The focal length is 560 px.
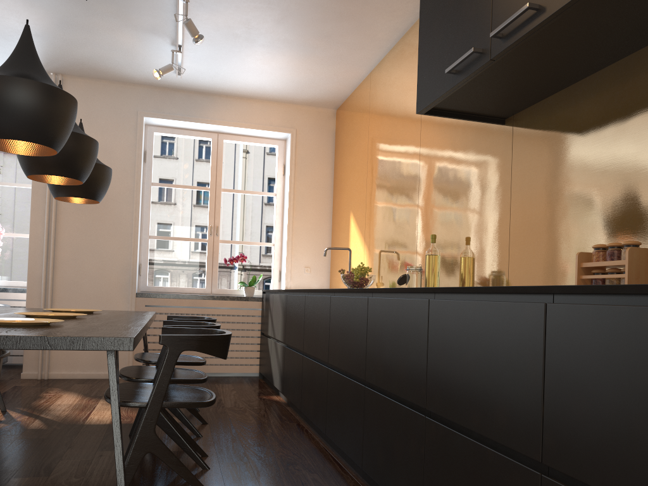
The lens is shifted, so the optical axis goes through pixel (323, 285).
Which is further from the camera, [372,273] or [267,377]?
[267,377]

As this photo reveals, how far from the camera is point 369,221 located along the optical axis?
4673mm

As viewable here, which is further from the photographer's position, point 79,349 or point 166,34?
point 166,34

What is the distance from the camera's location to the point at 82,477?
2.48m

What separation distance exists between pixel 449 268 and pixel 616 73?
143 cm

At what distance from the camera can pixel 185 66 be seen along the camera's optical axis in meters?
4.85

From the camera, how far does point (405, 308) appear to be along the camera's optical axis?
2128 millimetres

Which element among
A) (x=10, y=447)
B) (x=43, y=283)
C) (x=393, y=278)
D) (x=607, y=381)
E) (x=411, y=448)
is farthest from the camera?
(x=43, y=283)

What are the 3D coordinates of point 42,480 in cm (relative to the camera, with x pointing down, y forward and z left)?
(85, 242, 122)

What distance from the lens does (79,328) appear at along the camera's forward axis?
2.22m

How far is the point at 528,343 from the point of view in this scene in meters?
1.39

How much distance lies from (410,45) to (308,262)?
2419mm

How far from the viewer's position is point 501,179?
2795 millimetres

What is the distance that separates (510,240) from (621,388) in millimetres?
1683

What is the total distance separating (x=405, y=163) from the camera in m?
3.98

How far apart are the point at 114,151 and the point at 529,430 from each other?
4.89m

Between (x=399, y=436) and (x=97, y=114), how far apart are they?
448cm

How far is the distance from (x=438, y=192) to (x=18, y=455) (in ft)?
8.94

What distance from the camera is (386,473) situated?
2236mm

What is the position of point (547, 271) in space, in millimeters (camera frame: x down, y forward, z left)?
(-57, 2418, -967)

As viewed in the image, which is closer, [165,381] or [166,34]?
[165,381]

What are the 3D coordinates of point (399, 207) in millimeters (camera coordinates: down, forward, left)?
(-565, 4061, -549)

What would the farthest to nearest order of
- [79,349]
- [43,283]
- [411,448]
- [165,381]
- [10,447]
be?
[43,283], [10,447], [165,381], [411,448], [79,349]
